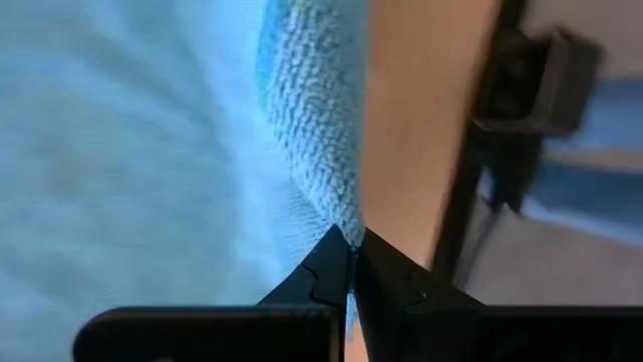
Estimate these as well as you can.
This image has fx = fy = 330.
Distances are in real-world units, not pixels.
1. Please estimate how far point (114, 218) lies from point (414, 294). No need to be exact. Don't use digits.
sixteen centimetres
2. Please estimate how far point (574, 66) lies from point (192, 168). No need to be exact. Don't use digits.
eighteen centimetres
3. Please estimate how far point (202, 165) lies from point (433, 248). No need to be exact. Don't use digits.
fourteen centimetres
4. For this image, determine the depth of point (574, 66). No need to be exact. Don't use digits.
fourteen centimetres
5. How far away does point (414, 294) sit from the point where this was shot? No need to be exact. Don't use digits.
six centimetres
